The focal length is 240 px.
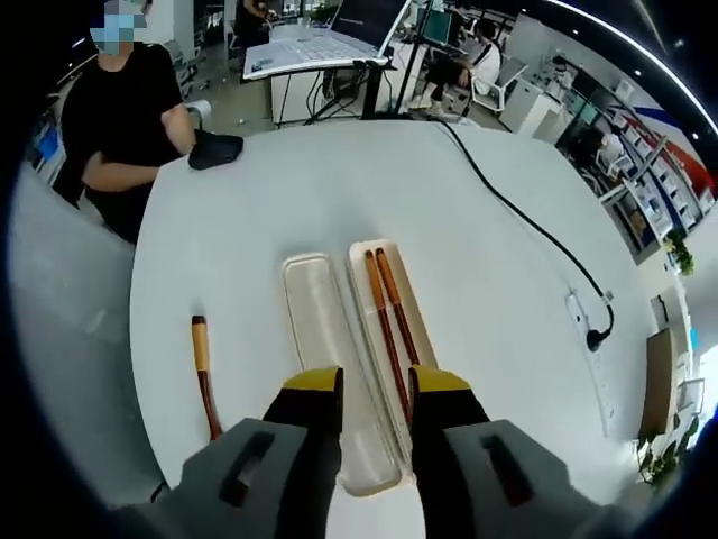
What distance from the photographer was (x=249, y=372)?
18.0 cm

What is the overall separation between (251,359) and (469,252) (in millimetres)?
274

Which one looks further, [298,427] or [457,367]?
[457,367]

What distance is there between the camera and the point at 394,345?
0.20 m

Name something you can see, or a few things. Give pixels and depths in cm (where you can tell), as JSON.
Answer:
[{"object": "black cable", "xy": [524, 216]}, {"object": "black mouse", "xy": [215, 148], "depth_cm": 28.1}, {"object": "white table", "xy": [482, 292], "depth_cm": 25.7}, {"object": "wooden spoon", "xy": [203, 374], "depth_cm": 16.5}, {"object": "power strip", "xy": [588, 322]}, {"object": "cream cutlery case", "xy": [318, 337], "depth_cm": 20.6}]

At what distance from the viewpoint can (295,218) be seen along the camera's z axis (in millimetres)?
268

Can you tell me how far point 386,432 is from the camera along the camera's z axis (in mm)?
168

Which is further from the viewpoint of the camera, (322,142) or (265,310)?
(322,142)

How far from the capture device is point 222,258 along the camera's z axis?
0.23m

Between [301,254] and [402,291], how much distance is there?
113mm

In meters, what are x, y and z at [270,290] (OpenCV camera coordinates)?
(-0.097, 0.025, 0.222)

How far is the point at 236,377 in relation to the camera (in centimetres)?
17.5

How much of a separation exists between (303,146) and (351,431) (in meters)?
0.39

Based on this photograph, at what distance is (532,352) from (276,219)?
1.153 ft

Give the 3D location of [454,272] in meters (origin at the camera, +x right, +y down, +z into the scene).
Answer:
(0.101, 0.009, 0.265)

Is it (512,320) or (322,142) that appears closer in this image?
(512,320)

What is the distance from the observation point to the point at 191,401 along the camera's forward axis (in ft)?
0.50

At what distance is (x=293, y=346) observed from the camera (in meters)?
0.20
